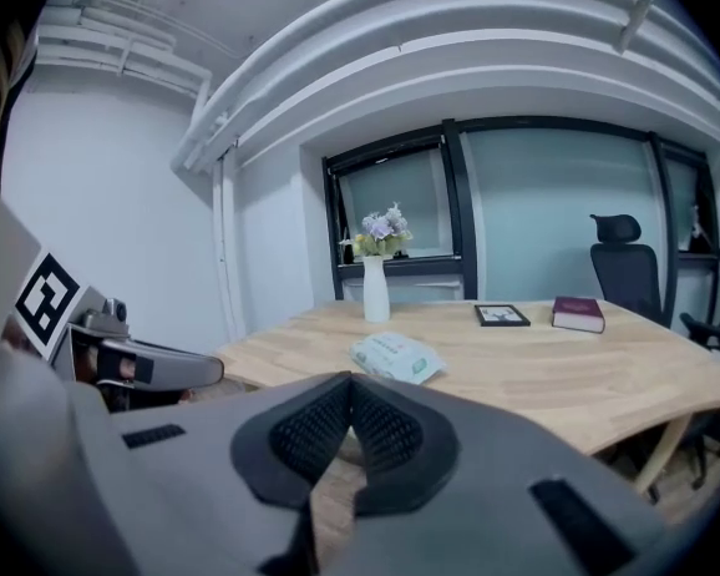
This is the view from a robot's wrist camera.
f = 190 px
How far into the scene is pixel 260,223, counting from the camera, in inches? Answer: 51.1
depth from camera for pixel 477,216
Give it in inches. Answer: 39.2
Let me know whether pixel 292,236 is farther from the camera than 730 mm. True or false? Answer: true
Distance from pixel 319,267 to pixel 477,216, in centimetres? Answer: 106.3
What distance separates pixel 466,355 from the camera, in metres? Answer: 0.375
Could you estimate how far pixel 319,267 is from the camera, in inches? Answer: 48.7
